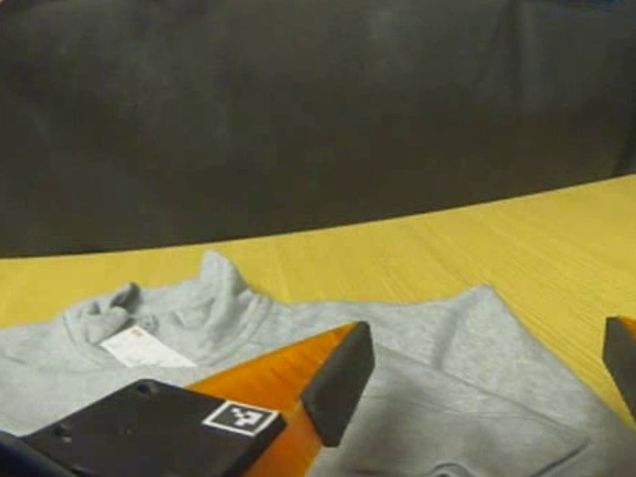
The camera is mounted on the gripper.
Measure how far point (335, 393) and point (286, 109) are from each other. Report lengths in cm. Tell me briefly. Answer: Straight line: 44.0 centimeters.
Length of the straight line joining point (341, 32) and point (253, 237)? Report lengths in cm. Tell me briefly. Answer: Looks like 30.2 centimeters.
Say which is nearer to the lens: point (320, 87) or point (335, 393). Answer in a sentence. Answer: Point (335, 393) is closer to the camera.
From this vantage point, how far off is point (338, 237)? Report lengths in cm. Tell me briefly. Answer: 52.3 centimeters.
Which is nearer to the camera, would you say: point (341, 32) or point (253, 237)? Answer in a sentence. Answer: Point (341, 32) is closest.
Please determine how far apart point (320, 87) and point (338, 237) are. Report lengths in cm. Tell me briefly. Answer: 20.0 centimeters
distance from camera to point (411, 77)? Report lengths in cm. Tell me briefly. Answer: Approximately 48.1 centimeters.
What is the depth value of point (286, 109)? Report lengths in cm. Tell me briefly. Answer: About 50.4 centimeters.
